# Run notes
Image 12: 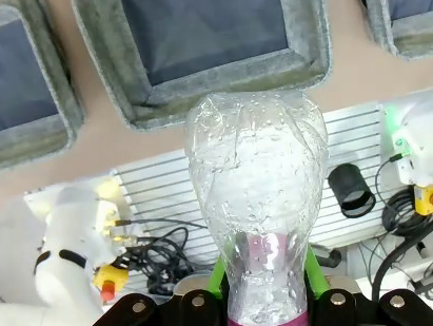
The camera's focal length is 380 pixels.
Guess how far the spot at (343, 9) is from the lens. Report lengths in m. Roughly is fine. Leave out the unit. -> 0.49
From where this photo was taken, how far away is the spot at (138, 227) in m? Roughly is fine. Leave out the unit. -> 0.88
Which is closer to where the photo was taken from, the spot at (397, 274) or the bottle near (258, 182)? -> bottle near (258, 182)
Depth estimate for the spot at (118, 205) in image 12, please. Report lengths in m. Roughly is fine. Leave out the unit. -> 0.84
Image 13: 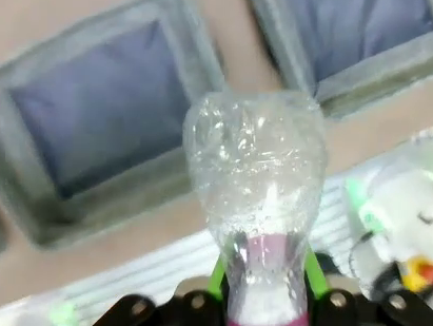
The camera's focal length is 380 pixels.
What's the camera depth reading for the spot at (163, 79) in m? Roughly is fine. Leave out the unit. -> 0.45
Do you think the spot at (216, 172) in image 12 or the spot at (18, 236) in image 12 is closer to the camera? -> spot at (216, 172) in image 12
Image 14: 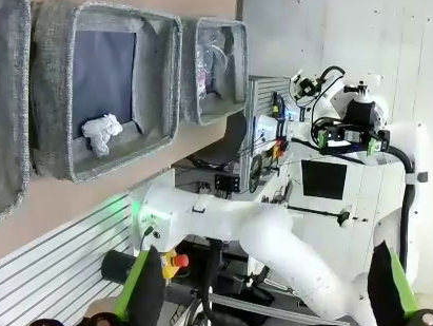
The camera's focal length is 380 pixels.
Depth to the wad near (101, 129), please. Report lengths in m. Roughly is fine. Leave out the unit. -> 0.55
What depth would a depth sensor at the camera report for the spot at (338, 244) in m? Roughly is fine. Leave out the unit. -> 3.68
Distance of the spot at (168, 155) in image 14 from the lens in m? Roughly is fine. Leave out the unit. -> 0.84
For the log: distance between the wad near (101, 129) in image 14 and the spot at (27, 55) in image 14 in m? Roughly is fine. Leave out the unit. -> 0.23
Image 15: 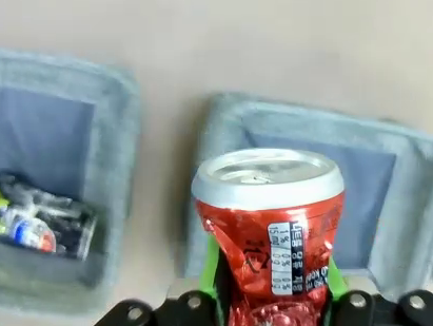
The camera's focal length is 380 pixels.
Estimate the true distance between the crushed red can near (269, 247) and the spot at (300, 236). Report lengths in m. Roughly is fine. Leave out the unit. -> 0.01
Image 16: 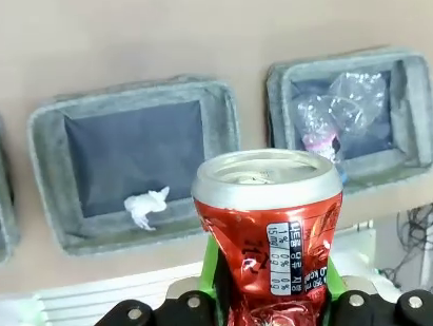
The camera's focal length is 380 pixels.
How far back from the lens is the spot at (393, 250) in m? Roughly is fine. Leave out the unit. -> 1.95
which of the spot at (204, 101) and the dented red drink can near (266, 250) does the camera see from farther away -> spot at (204, 101)
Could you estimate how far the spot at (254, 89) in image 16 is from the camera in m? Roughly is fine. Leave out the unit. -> 0.60
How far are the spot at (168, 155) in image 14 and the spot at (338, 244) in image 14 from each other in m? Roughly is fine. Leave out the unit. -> 3.25
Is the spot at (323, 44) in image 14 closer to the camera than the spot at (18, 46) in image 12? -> no
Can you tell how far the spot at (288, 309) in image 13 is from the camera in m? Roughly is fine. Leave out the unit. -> 0.11
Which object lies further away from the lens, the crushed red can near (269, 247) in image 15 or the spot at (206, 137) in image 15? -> spot at (206, 137) in image 15
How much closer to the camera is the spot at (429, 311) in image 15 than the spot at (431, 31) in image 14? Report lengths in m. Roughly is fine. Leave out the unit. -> 2.80
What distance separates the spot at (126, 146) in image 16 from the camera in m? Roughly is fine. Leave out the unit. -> 0.57
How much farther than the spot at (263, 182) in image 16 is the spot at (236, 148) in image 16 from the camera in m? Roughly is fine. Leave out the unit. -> 0.44
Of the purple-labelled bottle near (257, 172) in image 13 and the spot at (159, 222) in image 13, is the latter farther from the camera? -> yes
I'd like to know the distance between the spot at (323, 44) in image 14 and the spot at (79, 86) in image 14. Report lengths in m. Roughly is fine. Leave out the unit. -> 3.20
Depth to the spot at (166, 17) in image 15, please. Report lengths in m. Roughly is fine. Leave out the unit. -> 0.36
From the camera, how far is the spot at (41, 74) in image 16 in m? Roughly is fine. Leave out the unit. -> 0.52
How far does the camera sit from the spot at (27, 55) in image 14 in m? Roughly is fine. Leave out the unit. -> 0.33
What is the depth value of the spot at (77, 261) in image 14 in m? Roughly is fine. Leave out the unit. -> 0.80
